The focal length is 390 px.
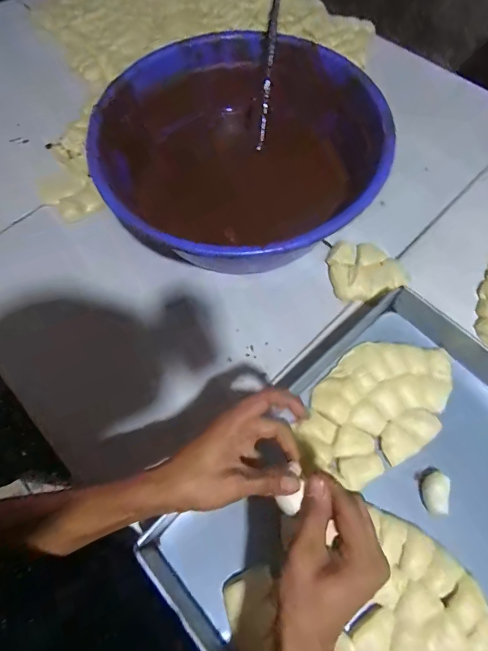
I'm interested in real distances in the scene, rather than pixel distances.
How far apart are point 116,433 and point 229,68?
61.6 cm

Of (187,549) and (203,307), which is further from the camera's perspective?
(203,307)

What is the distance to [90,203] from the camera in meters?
0.668

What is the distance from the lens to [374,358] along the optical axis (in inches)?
21.03

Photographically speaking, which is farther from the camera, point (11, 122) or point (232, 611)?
point (11, 122)

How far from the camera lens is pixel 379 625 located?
0.431 metres

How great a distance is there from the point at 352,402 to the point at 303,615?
0.279m

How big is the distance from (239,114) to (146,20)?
0.427 meters

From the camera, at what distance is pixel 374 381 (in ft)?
1.710

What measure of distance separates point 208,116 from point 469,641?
839mm

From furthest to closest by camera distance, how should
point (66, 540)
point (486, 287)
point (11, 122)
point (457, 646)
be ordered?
point (11, 122) → point (486, 287) → point (457, 646) → point (66, 540)

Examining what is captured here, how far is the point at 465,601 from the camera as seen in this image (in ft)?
1.435

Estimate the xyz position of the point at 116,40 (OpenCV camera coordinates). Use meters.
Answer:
(-0.278, -0.623, 0.836)

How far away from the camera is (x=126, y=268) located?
660mm

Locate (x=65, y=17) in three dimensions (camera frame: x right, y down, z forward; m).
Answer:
(-0.433, -0.746, 0.926)

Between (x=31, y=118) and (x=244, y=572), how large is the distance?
1.327 m

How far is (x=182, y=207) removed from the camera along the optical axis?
841 millimetres

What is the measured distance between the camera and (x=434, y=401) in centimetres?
51.6

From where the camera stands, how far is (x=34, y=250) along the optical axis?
0.671 meters

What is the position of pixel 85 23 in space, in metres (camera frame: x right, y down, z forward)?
(-0.388, -0.742, 0.939)

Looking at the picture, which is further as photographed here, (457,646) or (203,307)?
(203,307)

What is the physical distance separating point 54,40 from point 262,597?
131.1 centimetres

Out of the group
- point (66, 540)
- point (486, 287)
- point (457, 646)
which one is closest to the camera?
point (66, 540)
